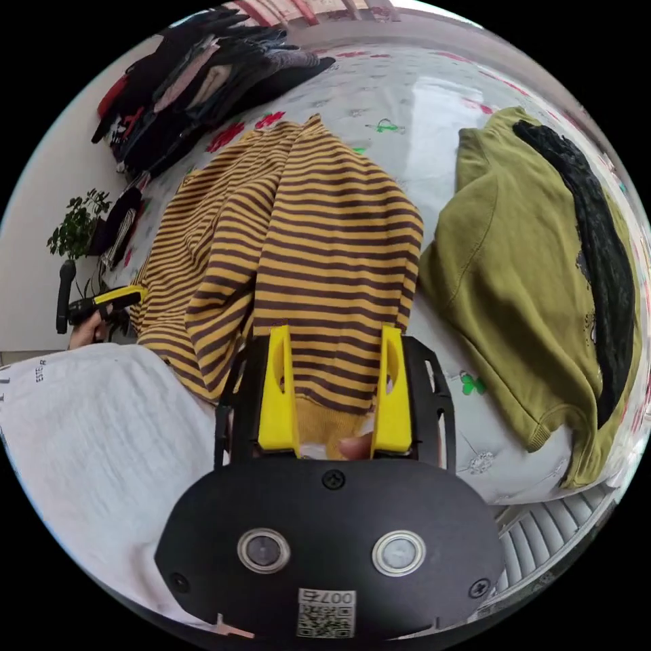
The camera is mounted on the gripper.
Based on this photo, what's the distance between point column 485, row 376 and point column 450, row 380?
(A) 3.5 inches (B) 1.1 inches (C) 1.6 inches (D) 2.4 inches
C

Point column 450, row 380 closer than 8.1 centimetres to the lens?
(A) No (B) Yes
A

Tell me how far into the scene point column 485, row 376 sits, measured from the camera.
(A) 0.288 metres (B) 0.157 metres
B

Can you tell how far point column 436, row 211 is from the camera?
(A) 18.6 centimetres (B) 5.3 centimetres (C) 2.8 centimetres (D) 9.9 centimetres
A

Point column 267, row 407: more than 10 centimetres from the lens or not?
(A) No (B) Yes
A

